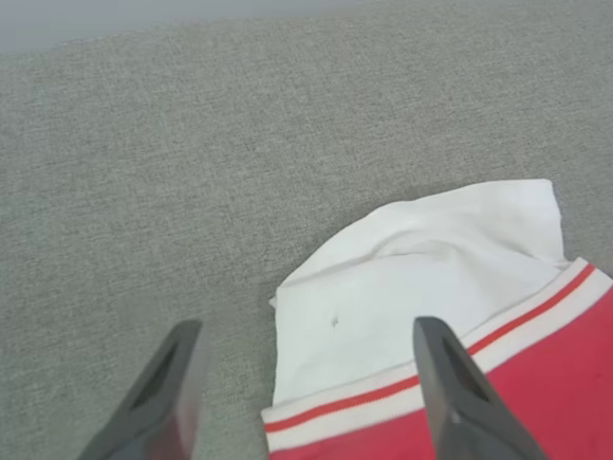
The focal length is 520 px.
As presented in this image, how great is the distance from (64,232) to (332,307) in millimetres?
119

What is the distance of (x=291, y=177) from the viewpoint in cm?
24.2

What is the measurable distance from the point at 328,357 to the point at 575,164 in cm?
16.4

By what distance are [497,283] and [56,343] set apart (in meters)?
0.18

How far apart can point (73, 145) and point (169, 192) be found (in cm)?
5.2

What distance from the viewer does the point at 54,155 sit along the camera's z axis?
9.45 inches

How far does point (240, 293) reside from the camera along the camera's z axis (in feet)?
0.71

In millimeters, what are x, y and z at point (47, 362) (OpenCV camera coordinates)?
(-102, 52, 203)

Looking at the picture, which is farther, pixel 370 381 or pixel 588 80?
pixel 588 80

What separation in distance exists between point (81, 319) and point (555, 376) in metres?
0.20

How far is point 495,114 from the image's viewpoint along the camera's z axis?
27.0 centimetres

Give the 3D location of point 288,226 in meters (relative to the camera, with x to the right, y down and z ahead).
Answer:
(-0.008, -0.001, 0.231)

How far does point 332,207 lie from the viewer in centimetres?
23.6

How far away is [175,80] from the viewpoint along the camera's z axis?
0.860 feet

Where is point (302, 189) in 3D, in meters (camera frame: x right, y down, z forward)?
(-0.002, -0.018, 0.240)

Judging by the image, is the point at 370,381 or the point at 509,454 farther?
the point at 370,381

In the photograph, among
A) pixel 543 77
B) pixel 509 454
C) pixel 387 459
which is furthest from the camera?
pixel 543 77

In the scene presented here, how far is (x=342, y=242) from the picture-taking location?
8.67 inches

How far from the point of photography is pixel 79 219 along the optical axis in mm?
228

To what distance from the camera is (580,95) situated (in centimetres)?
28.2

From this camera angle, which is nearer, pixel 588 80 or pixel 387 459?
pixel 387 459

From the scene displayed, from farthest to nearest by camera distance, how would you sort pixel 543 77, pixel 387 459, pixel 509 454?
pixel 543 77, pixel 387 459, pixel 509 454

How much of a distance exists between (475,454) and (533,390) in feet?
0.51
